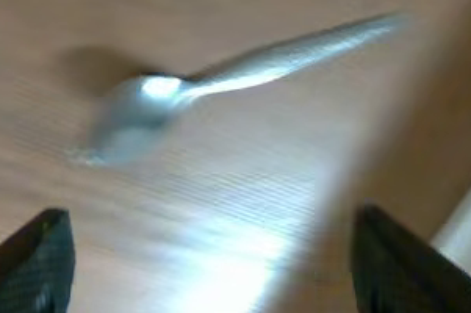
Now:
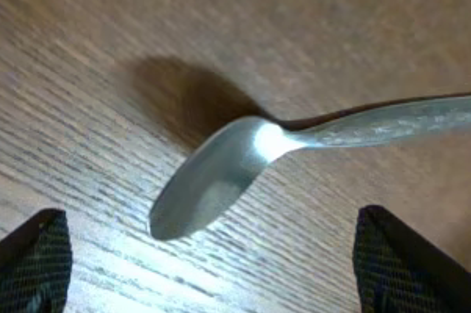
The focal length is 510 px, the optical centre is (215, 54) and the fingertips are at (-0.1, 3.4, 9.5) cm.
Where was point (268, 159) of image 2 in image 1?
[174, 106]
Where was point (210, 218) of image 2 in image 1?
[138, 150]
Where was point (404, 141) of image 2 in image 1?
[287, 75]
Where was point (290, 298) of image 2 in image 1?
[241, 216]
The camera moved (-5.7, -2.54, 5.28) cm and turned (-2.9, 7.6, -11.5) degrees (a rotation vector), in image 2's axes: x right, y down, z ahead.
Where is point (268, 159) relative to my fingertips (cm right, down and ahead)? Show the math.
In image 1: (174, 106)
Lens distortion: small
Corrected for the turn = (174, 106) rotated by (2.9, -7.6, 11.5) degrees = (98, 65)
Shift in x = 98 - 268 = -170 px
Pixels from centre = 98 - 215 = -117 px
Depth = (focal length · move right - pixels from centre · move ahead) / shift = (510 · (-5.7) - (-117) · 5.28) / (-170) = (-2907 - (-617.76)) / (-170) = -2289.24 / (-170) = 13.5 cm
Right of the camera = (x - centre x) · depth / focal length = (268 - 215) · 13.5 / 510 = 1.4 cm
Down from the camera = (y - centre y) · depth / focal length = (159 - 54) · 13.5 / 510 = 2.8 cm
Offset = (right, down, depth) - fingertips = (1.4, 2.8, 13.5) - (-0.1, 3.4, 9.5) = (1.5, -0.6, 4.0) cm
Between the fingers? no
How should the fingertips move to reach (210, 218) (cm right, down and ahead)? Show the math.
In image 1: (138, 150)
Lens distortion: small
Corrected for the turn = (138, 150) rotated by (2.9, -7.6, 11.5) degrees = (53, 102)
Shift in x = 53 - 210 = -157 px
Pixels from centre = 53 - 215 = -162 px
Depth = (focal length · move right - pixels from centre · move ahead) / shift = (510 · (-5.7) - (-162) · 5.28) / (-157) = (-2907 - (-855.36)) / (-157) = -2051.64 / (-157) = 13.1 cm
Right of the camera = (x - centre x) · depth / focal length = (210 - 215) · 13.1 / 510 = -0.1 cm
Down from the camera = (y - centre y) · depth / focal length = (218 - 54) · 13.1 / 510 = 4.2 cm
Offset = (right, down, depth) - fingertips = (-0.1, 4.2, 13.1) - (-0.1, 3.4, 9.5) = (0.0, 0.8, 3.6) cm
Between the fingers? no
